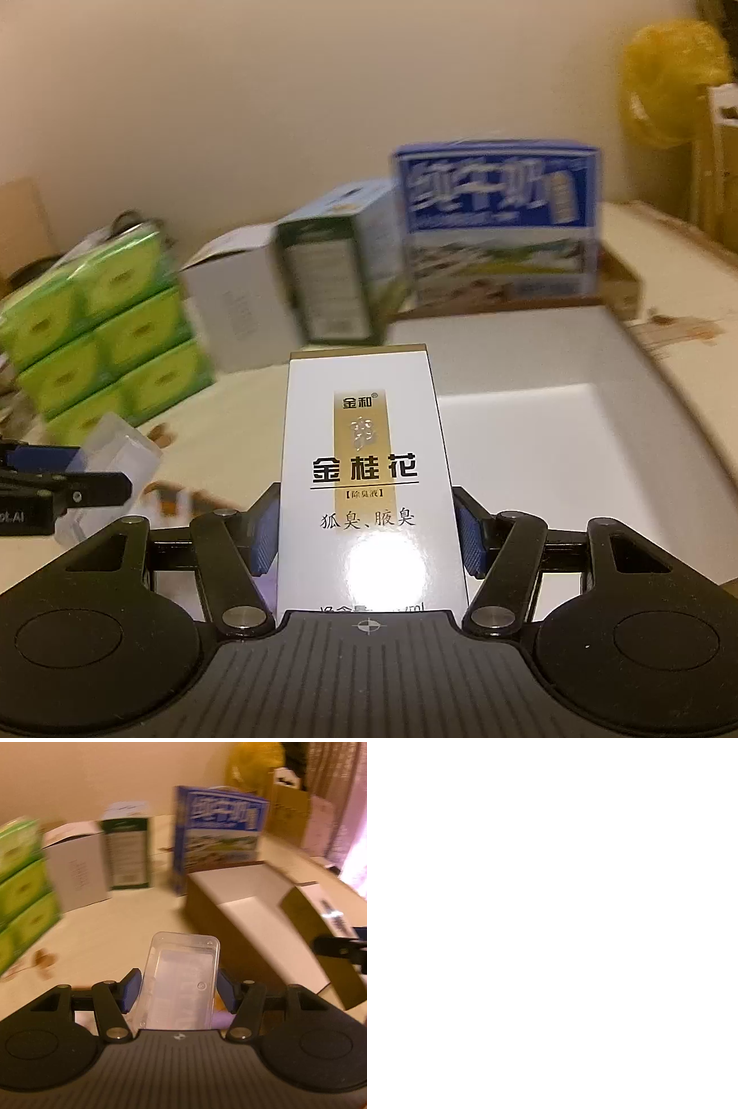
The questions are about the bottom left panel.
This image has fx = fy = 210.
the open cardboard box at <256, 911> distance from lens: 53.8 centimeters.
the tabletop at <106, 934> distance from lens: 43.1 centimeters.
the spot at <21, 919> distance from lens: 33.6 centimeters.
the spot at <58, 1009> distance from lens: 6.8 centimeters.
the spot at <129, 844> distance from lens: 48.0 centimeters.
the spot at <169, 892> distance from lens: 56.8 centimeters.
